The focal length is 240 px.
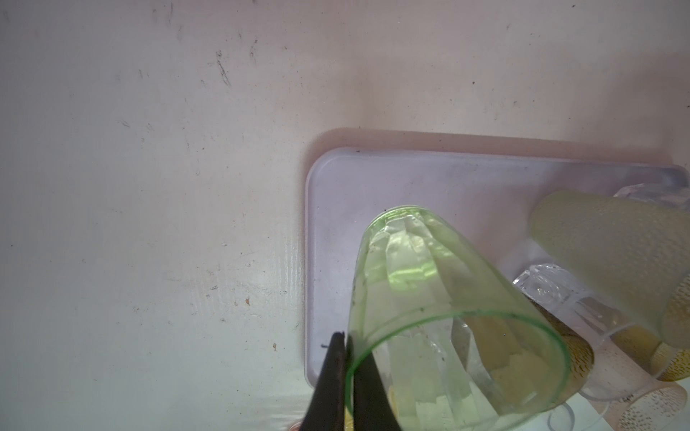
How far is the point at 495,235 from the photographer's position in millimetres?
248

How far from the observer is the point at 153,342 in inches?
10.01

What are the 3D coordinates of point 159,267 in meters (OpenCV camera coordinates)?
(-0.175, 0.049, 0.227)

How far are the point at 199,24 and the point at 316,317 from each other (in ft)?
0.848

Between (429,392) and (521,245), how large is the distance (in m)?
0.210

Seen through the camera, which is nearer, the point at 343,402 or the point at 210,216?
the point at 343,402

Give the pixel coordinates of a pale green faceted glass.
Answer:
[429, 298]

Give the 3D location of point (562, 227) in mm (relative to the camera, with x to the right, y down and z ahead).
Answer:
(193, 13, 215)

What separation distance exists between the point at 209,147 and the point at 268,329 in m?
0.183

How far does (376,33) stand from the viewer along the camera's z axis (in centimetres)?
18.2

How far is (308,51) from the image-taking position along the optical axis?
18.1cm

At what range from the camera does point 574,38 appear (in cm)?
19.6

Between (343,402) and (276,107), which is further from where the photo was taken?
(276,107)

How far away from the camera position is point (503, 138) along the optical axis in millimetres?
216

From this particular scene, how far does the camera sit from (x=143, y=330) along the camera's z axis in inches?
9.76

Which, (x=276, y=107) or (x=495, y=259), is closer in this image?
(x=276, y=107)

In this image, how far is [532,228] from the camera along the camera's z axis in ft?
0.806

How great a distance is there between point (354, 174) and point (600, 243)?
7.81 inches
